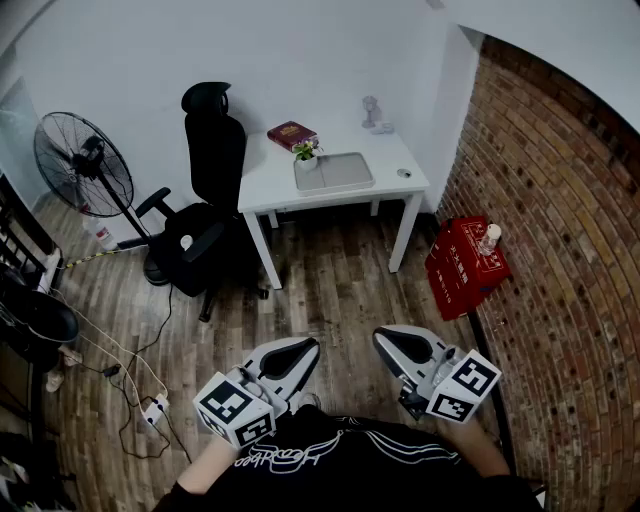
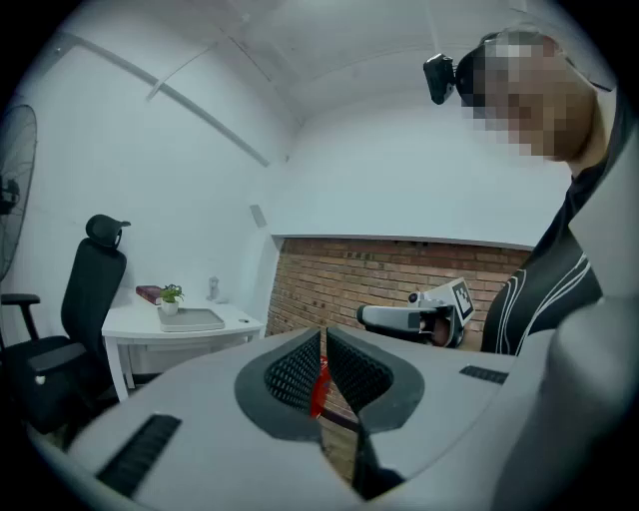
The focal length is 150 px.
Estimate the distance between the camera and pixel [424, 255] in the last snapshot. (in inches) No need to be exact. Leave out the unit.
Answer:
32
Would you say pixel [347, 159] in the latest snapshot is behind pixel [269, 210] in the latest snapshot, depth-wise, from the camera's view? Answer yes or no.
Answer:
No.
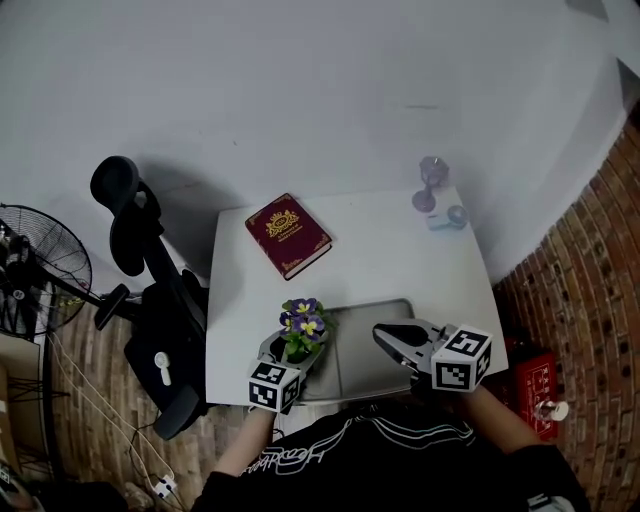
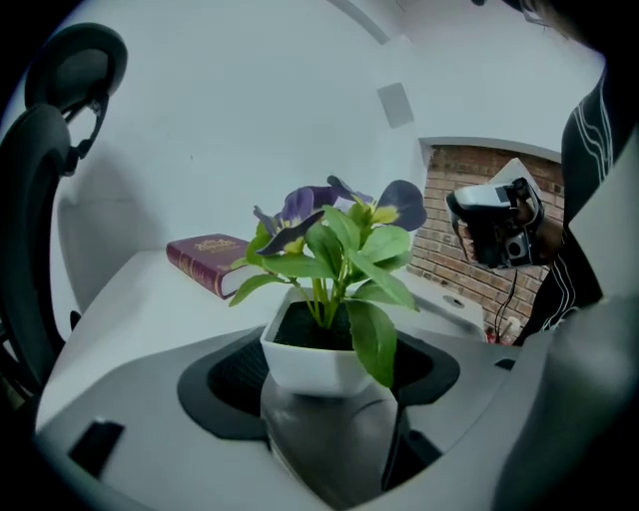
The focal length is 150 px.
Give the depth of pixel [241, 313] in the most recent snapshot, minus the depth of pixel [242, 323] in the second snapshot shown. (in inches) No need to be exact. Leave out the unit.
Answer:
-22
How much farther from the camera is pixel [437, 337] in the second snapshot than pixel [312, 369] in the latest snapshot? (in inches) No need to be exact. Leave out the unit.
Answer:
3
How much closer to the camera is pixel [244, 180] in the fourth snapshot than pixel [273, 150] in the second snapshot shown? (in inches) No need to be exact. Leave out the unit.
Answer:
38
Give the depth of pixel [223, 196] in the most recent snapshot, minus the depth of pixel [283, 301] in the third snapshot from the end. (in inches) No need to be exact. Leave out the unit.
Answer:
-36
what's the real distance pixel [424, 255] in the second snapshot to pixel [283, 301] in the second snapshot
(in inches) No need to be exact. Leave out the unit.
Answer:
45
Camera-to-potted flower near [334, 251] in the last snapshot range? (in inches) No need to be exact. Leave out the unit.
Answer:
4
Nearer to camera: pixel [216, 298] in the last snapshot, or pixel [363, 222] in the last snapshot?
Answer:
pixel [363, 222] in the last snapshot
